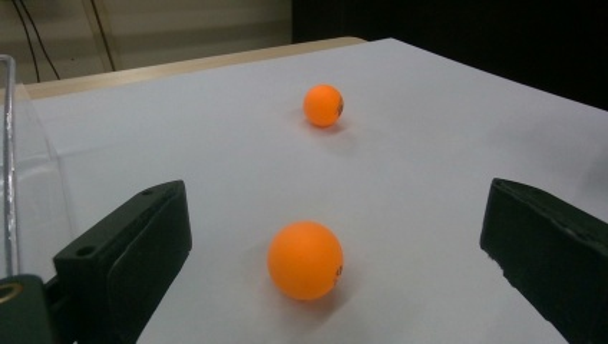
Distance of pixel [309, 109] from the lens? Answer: About 30 cm
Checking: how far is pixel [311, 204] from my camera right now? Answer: About 23 cm
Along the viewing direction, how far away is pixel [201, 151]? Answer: About 27 cm
